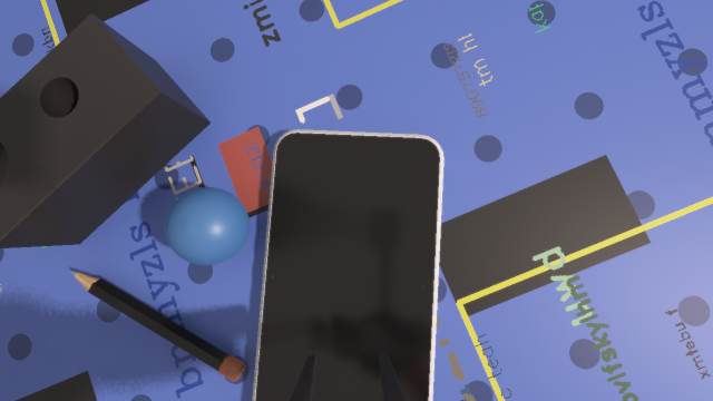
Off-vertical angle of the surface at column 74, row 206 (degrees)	0
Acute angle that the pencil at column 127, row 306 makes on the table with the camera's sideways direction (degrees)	28
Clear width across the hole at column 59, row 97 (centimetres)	1.6
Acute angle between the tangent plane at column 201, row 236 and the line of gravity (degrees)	67
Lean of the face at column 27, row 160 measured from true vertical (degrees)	90
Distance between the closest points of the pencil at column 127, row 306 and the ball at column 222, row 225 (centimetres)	3.3
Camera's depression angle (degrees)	84
